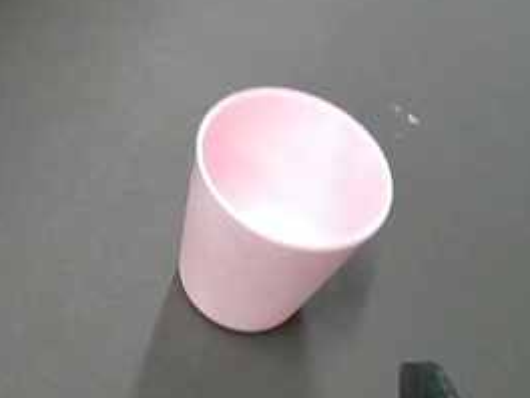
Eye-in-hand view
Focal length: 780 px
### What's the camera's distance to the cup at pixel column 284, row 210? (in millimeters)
Roughly 328 mm from the viewpoint.

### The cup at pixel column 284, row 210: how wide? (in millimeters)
Approximately 71 mm.

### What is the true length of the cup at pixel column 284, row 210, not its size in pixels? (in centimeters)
Approximately 9.9 cm.

